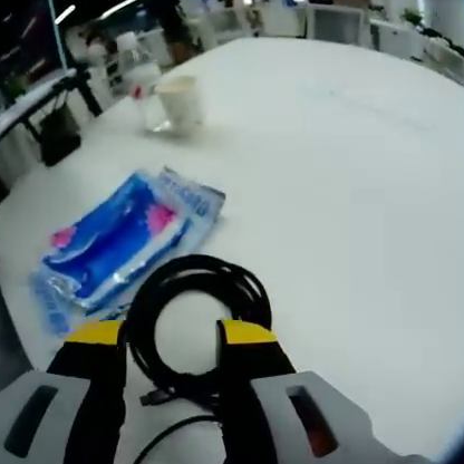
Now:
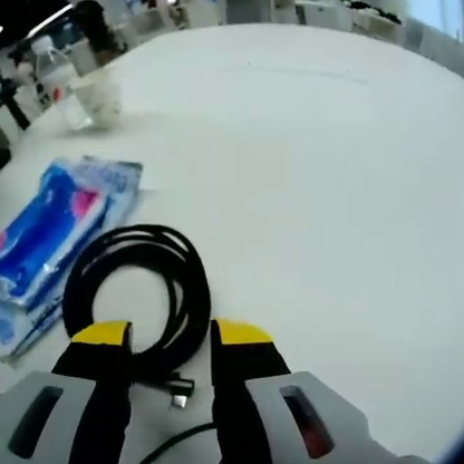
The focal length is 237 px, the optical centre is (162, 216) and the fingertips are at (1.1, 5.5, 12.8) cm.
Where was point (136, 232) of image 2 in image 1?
[211, 262]
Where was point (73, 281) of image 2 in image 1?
[141, 296]
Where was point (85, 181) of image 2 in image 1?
[164, 197]
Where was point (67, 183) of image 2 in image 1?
[147, 197]
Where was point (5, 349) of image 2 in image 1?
[57, 342]
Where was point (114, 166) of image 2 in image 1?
[196, 189]
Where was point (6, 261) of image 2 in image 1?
[74, 262]
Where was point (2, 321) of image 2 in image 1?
[59, 315]
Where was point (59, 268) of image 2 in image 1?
[129, 280]
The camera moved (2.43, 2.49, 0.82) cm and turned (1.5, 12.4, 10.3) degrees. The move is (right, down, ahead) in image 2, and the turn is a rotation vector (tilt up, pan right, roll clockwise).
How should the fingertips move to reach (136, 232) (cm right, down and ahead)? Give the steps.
In image 1: (211, 262)
Lens distortion: small
Without the rotation = (211, 262) rotated by (-1.5, -12.4, -10.3) degrees = (167, 262)
Disparity in x = 167 - 136 = 31 px
Pixels from centre = 167 - 162 = 5 px
Depth = (focal length · move right - pixels from centre · move ahead) / disparity = (237 · 2.43 - 5 · 0.82) / 31 = (575.91 - 4.1) / 31 = 571.81 / 31 = 18.4 cm
Right of the camera = (x - centre x) · depth / focal length = (136 - 162) · 18.4 / 237 = -2.0 cm
Down from the camera = (y - centre y) · depth / focal length = (232 - 216) · 18.4 / 237 = 1.2 cm
From the fingertips = (right, down, depth) - fingertips = (-2.0, 1.2, 18.4) - (1.1, 5.5, 12.8) = (-3.1, -4.3, 5.6) cm
Between the fingers? no
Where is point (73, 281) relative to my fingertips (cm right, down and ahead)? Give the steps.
In image 1: (141, 296)
Lens distortion: small
Without the rotation = (141, 296) rotated by (-1.5, -12.4, -10.3) degrees = (104, 313)
Disparity in y = 313 - 281 = 32 px
Pixels from centre = 313 - 216 = 97 px
Depth = (focal length · move down - pixels from centre · move ahead) / disparity = (237 · 2.49 - 97 · 0.82) / 32 = (590.13 - 79.54) / 32 = 510.59 / 32 = 16.0 cm
Right of the camera ≈ -6.5 cm
Down from the camera ≈ 4.8 cm
From the fingertips = (right, down, depth) - fingertips = (-6.5, 4.8, 16.0) - (1.1, 5.5, 12.8) = (-7.6, -0.7, 3.2) cm
Between the fingers? no
